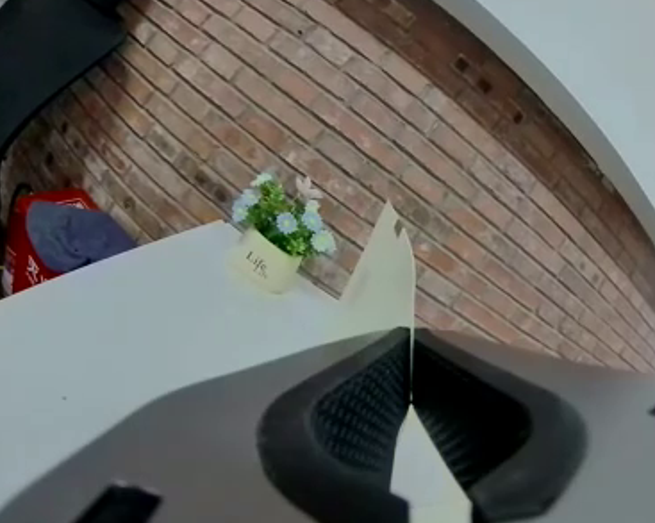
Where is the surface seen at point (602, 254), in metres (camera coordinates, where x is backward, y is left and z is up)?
(-0.562, -0.816, -0.025)

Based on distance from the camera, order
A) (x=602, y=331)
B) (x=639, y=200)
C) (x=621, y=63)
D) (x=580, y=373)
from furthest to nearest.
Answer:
(x=602, y=331) → (x=639, y=200) → (x=621, y=63) → (x=580, y=373)

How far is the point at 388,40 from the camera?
1.550 feet

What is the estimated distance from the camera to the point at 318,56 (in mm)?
504

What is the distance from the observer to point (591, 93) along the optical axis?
0.322 metres

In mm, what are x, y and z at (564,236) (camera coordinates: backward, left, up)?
(-560, -641, 39)

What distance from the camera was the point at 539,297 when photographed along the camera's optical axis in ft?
2.030

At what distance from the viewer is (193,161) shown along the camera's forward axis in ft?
1.983

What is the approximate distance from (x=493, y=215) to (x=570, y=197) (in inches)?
10.04

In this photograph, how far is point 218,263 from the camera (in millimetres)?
486

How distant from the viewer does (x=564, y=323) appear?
2.096 feet

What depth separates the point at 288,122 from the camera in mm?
556

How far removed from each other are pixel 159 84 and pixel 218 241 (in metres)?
0.434

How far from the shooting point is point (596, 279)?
58.7 centimetres

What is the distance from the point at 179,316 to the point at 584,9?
3.179 feet

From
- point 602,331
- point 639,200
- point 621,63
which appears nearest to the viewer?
point 621,63

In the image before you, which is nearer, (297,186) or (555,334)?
(297,186)

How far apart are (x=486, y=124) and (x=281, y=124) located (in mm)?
483

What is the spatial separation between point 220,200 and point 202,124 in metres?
0.183

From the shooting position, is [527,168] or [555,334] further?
[555,334]

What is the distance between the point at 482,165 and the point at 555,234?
0.303 metres

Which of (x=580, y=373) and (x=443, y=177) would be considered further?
(x=443, y=177)

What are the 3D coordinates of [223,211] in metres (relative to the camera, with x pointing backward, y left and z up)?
(-0.630, 0.242, 0.108)
